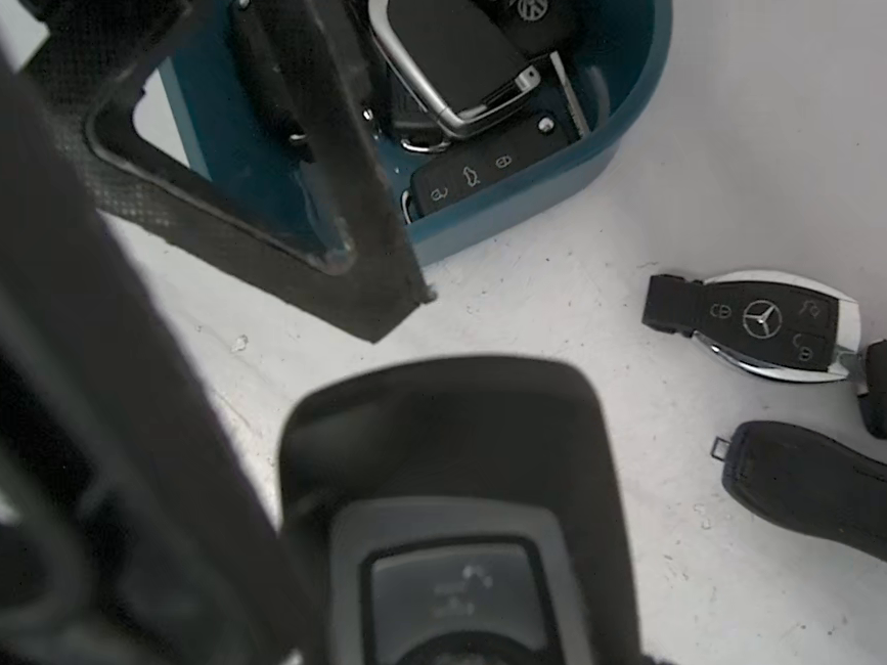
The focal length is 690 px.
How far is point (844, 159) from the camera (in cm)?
27.5
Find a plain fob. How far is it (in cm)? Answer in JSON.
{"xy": [799, 478], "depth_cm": 23.9}
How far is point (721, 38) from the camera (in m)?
0.289
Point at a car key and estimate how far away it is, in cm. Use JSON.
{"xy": [779, 324], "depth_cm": 24.7}
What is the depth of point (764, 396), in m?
0.261
